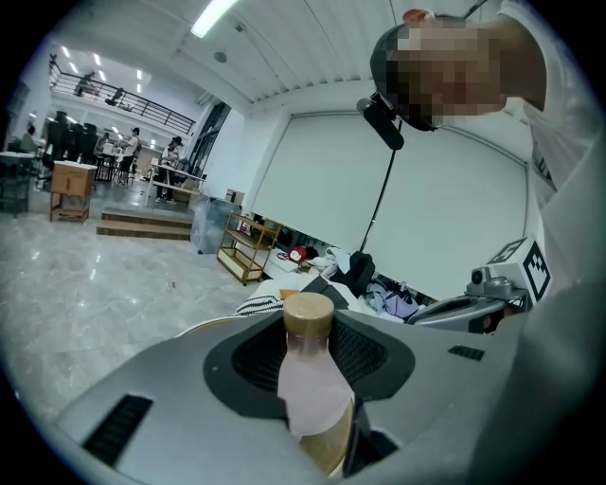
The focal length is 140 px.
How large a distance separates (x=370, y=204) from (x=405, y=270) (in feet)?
2.509

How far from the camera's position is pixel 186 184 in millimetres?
2490

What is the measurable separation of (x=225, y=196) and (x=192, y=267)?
1260 mm

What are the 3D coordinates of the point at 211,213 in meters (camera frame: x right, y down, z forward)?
(-1.189, -0.347, 1.629)

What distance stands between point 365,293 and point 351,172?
131.6 centimetres

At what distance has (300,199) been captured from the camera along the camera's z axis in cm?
179.8

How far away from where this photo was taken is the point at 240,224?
6.584 feet

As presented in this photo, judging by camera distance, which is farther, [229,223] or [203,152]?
[203,152]

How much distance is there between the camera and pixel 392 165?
4.240 feet

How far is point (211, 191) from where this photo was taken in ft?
8.430

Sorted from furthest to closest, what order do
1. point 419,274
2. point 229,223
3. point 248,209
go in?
point 248,209
point 229,223
point 419,274

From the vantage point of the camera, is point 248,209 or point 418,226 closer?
point 418,226

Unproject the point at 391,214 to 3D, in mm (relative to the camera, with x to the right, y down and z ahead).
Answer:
(879, -263, 1300)

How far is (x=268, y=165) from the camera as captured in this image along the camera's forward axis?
206.4 centimetres

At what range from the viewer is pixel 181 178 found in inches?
96.26

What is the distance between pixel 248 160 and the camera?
6.849 ft

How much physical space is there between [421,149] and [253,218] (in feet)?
8.028

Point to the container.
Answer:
(309, 379)
